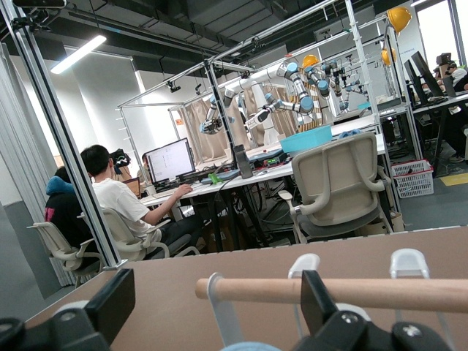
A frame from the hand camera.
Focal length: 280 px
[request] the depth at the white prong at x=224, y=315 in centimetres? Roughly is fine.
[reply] 19 centimetres, roughly.
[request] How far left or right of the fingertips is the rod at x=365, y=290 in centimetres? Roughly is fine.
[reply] 7 centimetres to the right.
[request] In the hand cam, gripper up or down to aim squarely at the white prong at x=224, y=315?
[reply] Down from the camera's view.
